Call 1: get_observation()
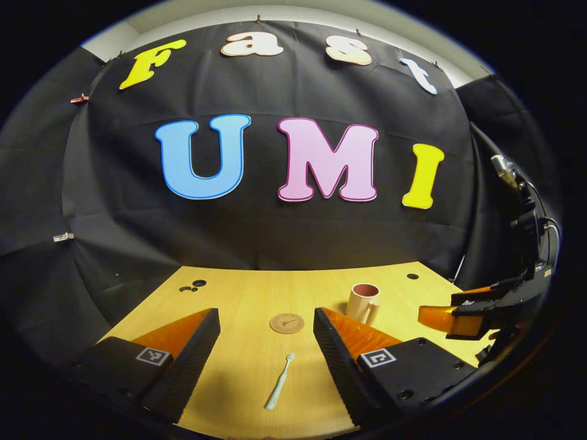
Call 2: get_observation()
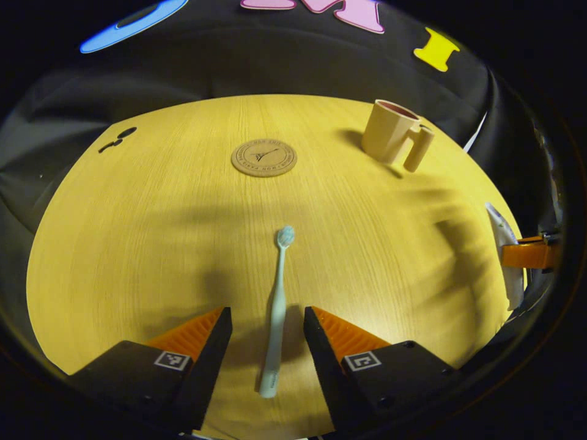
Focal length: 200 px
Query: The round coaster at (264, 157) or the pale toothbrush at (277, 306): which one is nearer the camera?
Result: The pale toothbrush
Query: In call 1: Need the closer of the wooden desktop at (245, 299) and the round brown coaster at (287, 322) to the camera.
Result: The round brown coaster
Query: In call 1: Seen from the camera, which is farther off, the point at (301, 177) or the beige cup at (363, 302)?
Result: The point at (301, 177)
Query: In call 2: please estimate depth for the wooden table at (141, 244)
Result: 15.9 cm
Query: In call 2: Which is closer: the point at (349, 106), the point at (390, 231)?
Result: The point at (390, 231)
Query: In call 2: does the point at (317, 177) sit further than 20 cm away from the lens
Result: Yep
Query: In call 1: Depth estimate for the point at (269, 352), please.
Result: 32.7 cm
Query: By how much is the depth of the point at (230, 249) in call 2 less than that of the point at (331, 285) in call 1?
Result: 46.3 cm
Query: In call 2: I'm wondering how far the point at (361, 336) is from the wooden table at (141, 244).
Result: 21.8 cm
